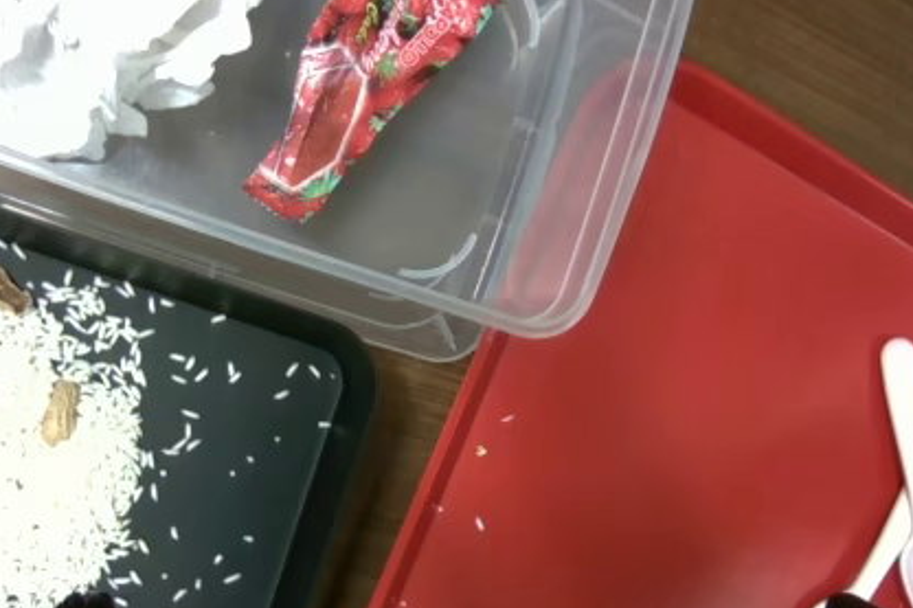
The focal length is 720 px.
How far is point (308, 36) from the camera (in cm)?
29.5
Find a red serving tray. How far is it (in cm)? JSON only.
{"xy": [661, 486], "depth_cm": 34.7}
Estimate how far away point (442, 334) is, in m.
0.312
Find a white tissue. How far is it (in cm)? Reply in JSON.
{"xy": [27, 66], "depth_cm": 25.2}
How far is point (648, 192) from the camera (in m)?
0.339
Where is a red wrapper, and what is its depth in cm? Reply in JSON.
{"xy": [393, 27], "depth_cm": 29.0}
